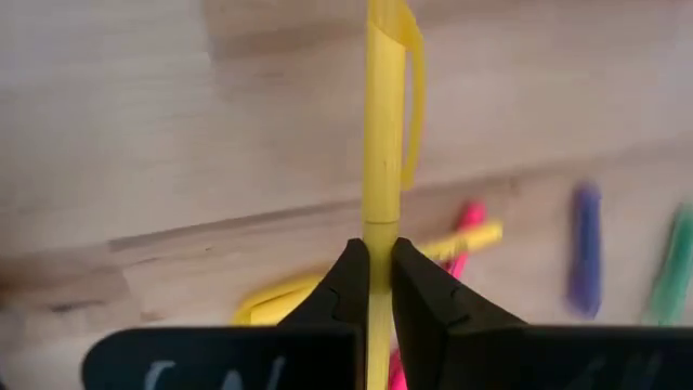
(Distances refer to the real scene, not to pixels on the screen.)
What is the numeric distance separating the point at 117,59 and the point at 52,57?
20 millimetres

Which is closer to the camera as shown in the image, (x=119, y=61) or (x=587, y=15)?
(x=119, y=61)

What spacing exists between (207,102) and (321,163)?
51mm

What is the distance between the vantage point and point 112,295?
15.8 centimetres

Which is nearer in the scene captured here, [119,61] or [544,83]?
[119,61]

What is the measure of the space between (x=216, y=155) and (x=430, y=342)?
0.369 feet

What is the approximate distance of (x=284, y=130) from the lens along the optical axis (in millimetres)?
144

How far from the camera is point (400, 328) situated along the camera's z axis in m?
0.088

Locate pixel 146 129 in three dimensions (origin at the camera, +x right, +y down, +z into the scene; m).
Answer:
(-0.078, -0.026, 0.134)

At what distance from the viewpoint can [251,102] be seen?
0.138 metres

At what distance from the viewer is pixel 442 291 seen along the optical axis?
72 mm

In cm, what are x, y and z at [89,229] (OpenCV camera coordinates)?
(-10.9, 1.3, 14.5)

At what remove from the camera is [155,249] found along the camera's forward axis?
154 millimetres

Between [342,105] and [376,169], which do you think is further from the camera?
[342,105]

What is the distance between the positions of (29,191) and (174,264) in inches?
2.39

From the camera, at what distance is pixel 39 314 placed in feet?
0.511

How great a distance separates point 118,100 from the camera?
0.129 meters
